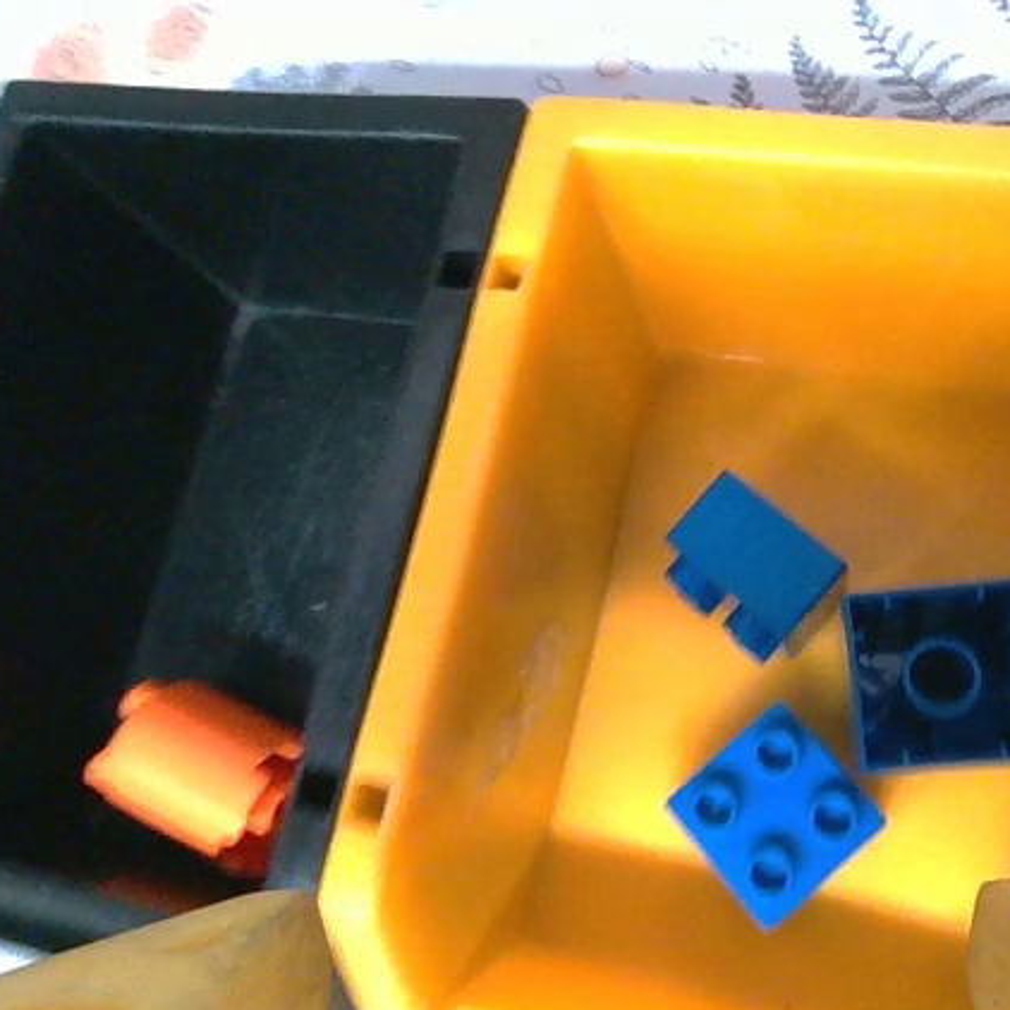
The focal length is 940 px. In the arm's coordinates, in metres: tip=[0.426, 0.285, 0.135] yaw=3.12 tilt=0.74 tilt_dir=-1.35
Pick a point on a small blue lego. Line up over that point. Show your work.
Small blue lego: at (776, 814)
Spot straight below the gripper: (748, 883)
Error right in the image ≈ 0.006 m
Error up in the image ≈ 0.012 m
Image right, in the arm's axes = (cos(yaw), sin(yaw)) = (cos(3.12), sin(3.12)) = (-1.000, 0.022)
Image up, in the arm's axes = (-sin(yaw), cos(yaw)) = (-0.022, -1.000)
Move = error right · image right + error up · image up = 0.006 · (-1.000, 0.022) + 0.012 · (-0.022, -1.000) = (-0.006, -0.012) m
New position = tip + move = (0.426, 0.285) + (-0.006, -0.012) = (0.420, 0.273) m
Length of the move = √((-0.006)² + (-0.012)²) = 0.013 m
Lined up before the move (within 0.02 m)? 0.013 < 0.02, so yes
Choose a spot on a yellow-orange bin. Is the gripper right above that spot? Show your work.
Yellow-orange bin: at (977, 348)
Spot straight below the gripper: (748, 883)
Error right in the image ≈ 0.053 m
Error up in the image ≈ 0.103 m
Image right, in the arm's axes = (cos(yaw), sin(yaw)) = (cos(3.12), sin(3.12)) = (-1.000, 0.022)
Image up, in the arm's axes = (-sin(yaw), cos(yaw)) = (-0.022, -1.000)
Move = error right · image right + error up · image up = 0.053 · (-1.000, 0.022) + 0.103 · (-0.022, -1.000) = (-0.055, -0.102) m
New position = tip + move = (0.426, 0.285) + (-0.055, -0.102) = (0.371, 0.183) m
Length of the move = √((-0.055)² + (-0.102)²) = 0.116 m
Lined up (within 0.02 m)? 0.116 ≥ 0.02, so no
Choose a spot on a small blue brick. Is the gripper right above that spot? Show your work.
Small blue brick: at (941, 656)
Spot straight below the gripper: (748, 883)
Error right in the image ≈ 0.038 m
Error up in the image ≈ 0.039 m
Image right, in the arm's axes = (cos(yaw), sin(yaw)) = (cos(3.12), sin(3.12)) = (-1.000, 0.022)
Image up, in the arm's axes = (-sin(yaw), cos(yaw)) = (-0.022, -1.000)
Move = error right · image right + error up · image up = 0.038 · (-1.000, 0.022) + 0.039 · (-0.022, -1.000) = (-0.039, -0.038) m
New position = tip + move = (0.426, 0.285) + (-0.039, -0.038) = (0.387, 0.247) m
Length of the move = √((-0.039)² + (-0.038)²) = 0.054 m
Lined up (within 0.02 m)? 0.054 ≥ 0.02, so no
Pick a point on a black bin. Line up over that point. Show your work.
Black bin: at (159, 436)
Spot straight below the gripper: (748, 883)
Error right in the image ≈ -0.146 m
Error up in the image ≈ 0.110 m
Image right, in the arm's axes = (cos(yaw), sin(yaw)) = (cos(3.12), sin(3.12)) = (-1.000, 0.022)
Image up, in the arm's axes = (-sin(yaw), cos(yaw)) = (-0.022, -1.000)
Move = error right · image right + error up · image up = -0.146 · (-1.000, 0.022) + 0.110 · (-0.022, -1.000) = (0.144, -0.113) m
New position = tip + move = (0.426, 0.285) + (0.144, -0.113) = (0.570, 0.172) m
Length of the move = √(0.144² + (-0.113)²) = 0.183 m
Lined up before the move (within 0.02 m)? 0.183 ≥ 0.02, so no
